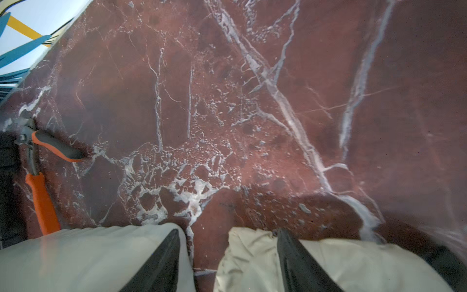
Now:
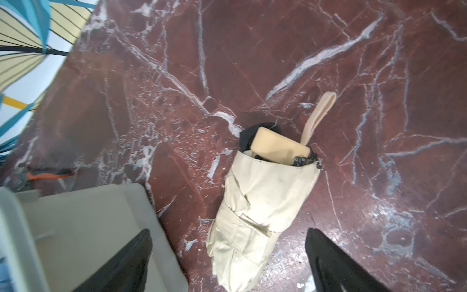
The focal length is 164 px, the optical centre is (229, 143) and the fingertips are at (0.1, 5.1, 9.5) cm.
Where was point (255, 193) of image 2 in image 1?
out of view
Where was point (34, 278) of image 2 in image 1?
out of view
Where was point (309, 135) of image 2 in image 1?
out of view
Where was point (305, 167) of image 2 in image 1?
out of view
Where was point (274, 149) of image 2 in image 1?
out of view
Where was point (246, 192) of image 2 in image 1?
out of view
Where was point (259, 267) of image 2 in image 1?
out of view
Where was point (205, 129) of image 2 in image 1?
[314, 210]
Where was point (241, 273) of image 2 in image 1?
out of view
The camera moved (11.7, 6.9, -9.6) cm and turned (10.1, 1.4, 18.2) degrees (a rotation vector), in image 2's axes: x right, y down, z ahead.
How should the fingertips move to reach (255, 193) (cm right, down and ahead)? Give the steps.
Same point in image 1: out of view, so can't triangulate
Depth ≈ 15.2 cm
Right of the camera ≈ 2.4 cm
Down from the camera ≈ 4.3 cm
From the fingertips = (right, down, depth) - fingertips = (2.4, 4.3, 15.2) - (0.1, 5.1, 9.5) = (2.3, -0.8, 5.7) cm
Between the fingers? no
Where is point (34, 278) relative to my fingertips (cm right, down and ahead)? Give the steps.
Same point in image 1: out of view, so can't triangulate
Depth ≈ 11.0 cm
Right of the camera ≈ -13.1 cm
Down from the camera ≈ 8.4 cm
From the fingertips = (right, down, depth) - fingertips = (-13.1, 8.4, 11.0) - (0.1, 5.1, 9.5) = (-13.2, 3.3, 1.5) cm
Between the fingers? no
